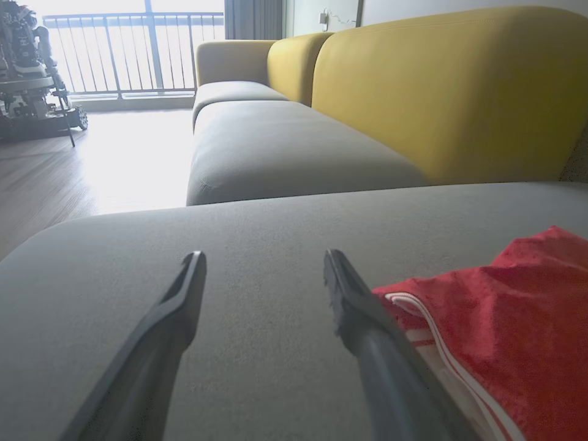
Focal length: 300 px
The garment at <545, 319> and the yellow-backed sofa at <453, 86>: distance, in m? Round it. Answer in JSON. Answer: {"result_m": 0.61}
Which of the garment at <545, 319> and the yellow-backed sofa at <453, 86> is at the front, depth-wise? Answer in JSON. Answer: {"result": "garment"}
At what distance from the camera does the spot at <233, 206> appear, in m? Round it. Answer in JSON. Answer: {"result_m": 0.44}
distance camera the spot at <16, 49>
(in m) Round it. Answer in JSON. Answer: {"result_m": 1.80}
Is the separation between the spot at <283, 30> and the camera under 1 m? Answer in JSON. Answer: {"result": false}
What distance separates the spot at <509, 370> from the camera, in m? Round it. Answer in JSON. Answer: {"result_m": 0.21}
